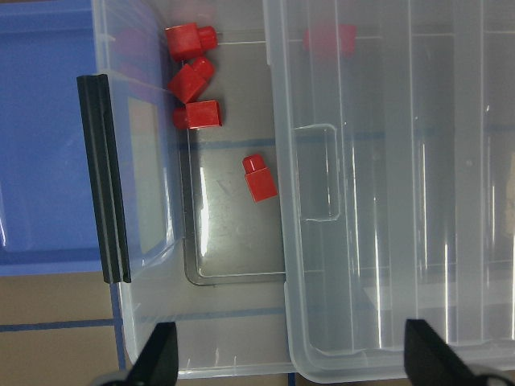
From this vantage point, how far off is the red block at x=258, y=176? Use a full sentence.
Answer: From the viewpoint of this photo, the red block at x=258, y=176 is 0.463 m away.
Lining up with the red block at x=258, y=176 — what's the left/right and up/down move for the gripper? Use a full sentence.
Answer: In its own frame, the gripper should go toward the red block at x=258, y=176 by 0.016 m left and 0.045 m up.
